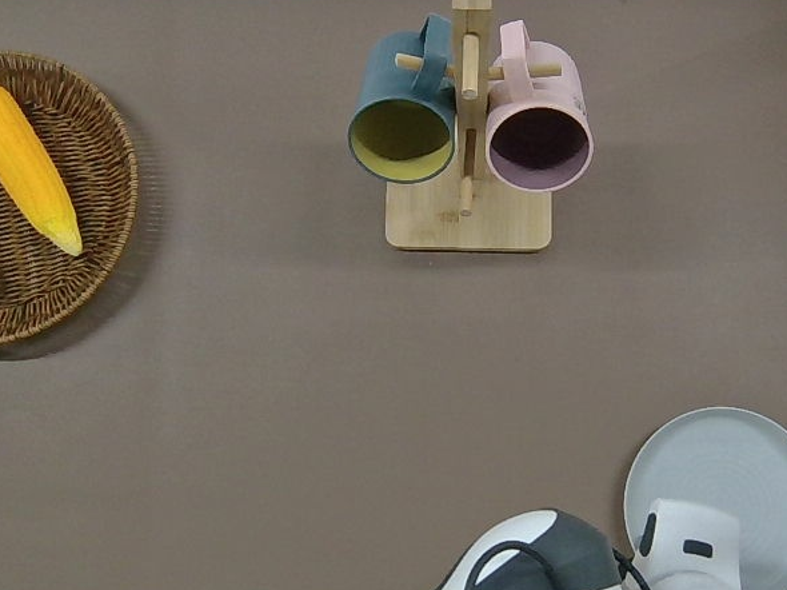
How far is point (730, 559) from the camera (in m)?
0.655
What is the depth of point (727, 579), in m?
0.650
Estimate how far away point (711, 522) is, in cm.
66.0
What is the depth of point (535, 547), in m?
0.530
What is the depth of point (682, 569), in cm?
64.2
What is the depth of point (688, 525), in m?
0.657
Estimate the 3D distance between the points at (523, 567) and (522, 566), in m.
0.001
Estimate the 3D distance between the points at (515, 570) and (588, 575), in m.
0.045
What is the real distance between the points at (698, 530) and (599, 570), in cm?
14.5
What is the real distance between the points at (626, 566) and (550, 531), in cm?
19.6
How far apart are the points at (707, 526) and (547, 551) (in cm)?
17.8
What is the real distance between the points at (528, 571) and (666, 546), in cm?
16.6
